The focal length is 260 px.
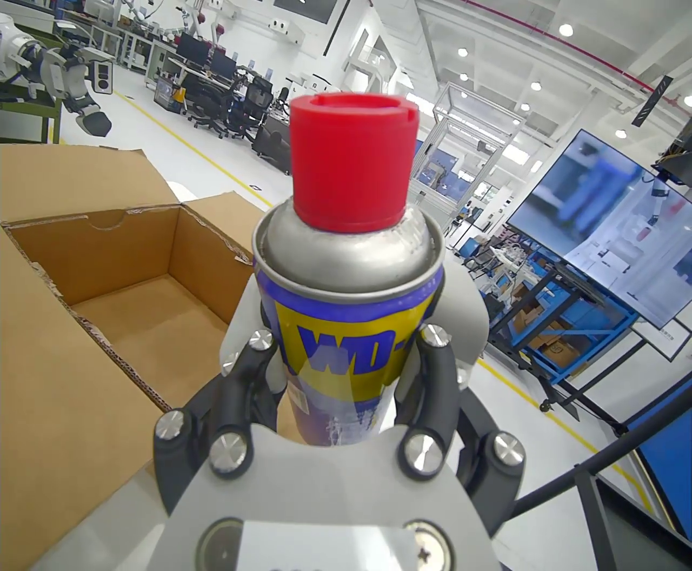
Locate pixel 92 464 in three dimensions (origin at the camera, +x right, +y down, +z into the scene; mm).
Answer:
(-155, 118, 149)

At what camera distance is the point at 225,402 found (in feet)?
0.237

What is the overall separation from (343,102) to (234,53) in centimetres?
748.5

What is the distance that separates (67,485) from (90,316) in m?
0.322

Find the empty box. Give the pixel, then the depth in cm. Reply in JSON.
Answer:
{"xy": [124, 253], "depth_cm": 40.0}

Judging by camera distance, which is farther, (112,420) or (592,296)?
(592,296)

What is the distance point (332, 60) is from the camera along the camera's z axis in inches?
194.88

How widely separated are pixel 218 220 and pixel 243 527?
0.457 m

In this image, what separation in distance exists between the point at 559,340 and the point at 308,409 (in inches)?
135.46

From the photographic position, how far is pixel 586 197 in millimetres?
1807

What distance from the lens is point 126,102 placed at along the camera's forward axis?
3.318 meters

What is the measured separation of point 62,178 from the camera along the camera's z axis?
12.44 inches

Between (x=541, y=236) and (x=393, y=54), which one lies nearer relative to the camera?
(x=541, y=236)

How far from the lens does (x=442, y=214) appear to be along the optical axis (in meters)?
3.291

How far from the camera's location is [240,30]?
17.079 feet

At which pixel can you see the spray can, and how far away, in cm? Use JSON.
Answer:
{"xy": [346, 271], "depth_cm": 7.3}

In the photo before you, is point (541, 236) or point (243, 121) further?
point (243, 121)

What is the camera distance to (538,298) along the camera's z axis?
250.4 cm

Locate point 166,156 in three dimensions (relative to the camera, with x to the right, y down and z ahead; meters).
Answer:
(-1.758, -1.255, 2.588)
